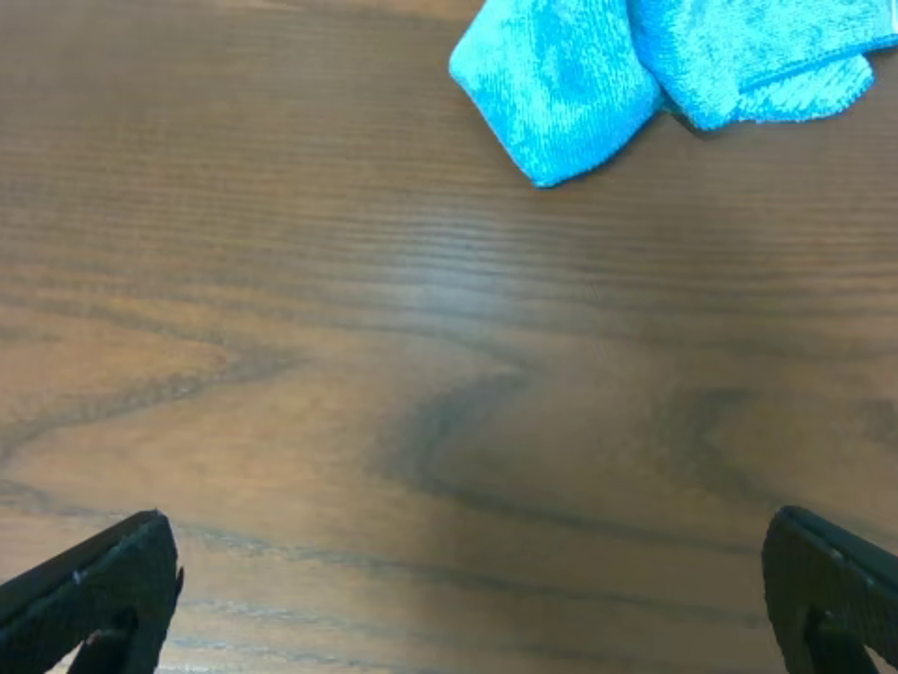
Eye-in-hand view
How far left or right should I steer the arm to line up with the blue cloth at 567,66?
right by 4.1 cm
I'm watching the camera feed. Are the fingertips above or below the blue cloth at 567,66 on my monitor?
below
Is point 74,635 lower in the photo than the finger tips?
yes
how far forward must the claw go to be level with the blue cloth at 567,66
roughly 19.0 cm
